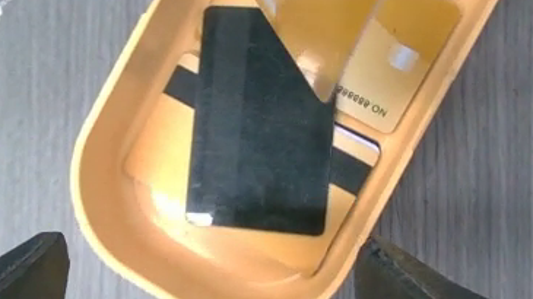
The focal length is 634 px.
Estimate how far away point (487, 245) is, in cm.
23.4
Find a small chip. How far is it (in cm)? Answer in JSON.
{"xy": [403, 48], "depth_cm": 23.4}
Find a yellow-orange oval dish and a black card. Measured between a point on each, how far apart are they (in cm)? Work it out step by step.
Yellow-orange oval dish: pixel (113, 207), depth: about 24.4 cm
Black card: pixel (260, 129), depth: about 24.2 cm
Offset across the image: about 6.4 cm
Depth offset = 24.4 - 24.2 = 0.2 cm
Distance = sqrt(offset across the image^2 + depth offset^2) = sqrt(6.4^2 + 0.2^2) = 6.4 cm
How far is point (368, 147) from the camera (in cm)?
23.5
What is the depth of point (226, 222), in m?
0.243
